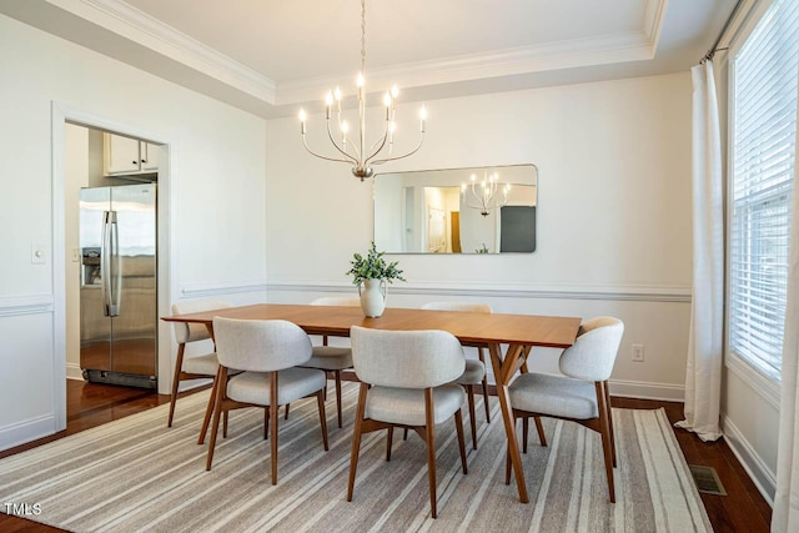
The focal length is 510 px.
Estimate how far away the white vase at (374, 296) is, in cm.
292.0
